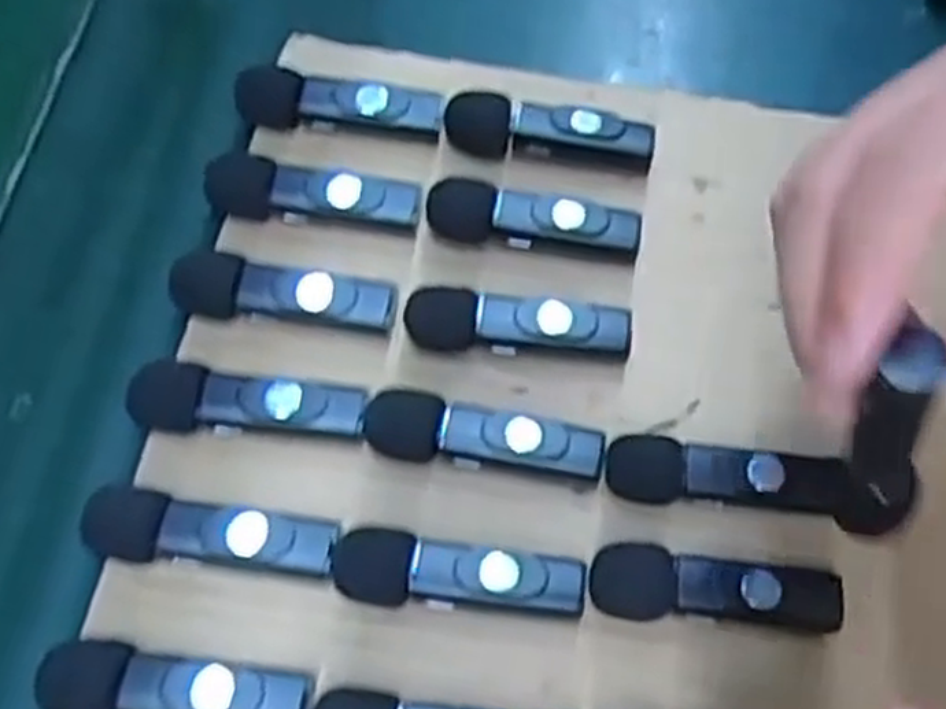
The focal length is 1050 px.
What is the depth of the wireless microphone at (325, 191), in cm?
32.3
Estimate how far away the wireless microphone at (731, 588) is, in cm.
27.6
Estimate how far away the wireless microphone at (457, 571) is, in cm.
27.4
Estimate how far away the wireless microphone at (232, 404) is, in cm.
29.1
